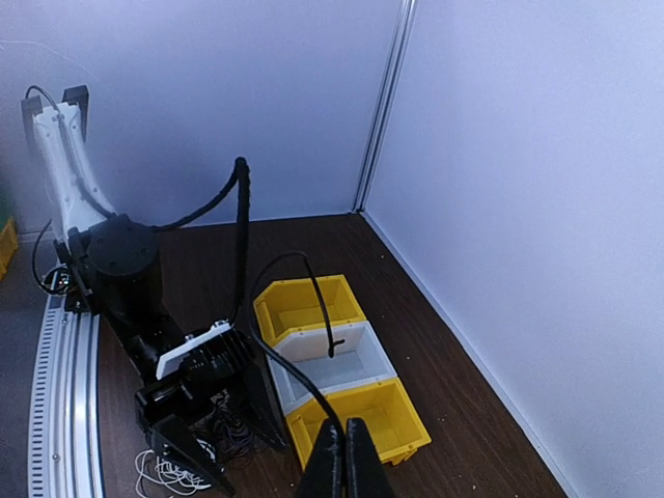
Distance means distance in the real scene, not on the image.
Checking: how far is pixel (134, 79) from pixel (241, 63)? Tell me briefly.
About 24.2 centimetres apart.

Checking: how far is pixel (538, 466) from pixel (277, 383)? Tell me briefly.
About 50.1 centimetres apart.

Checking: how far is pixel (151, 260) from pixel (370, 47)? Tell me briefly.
About 78.9 centimetres apart.

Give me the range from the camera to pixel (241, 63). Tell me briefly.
Around 69.7 centimetres.

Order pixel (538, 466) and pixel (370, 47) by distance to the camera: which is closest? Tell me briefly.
Pixel (538, 466), it seems.

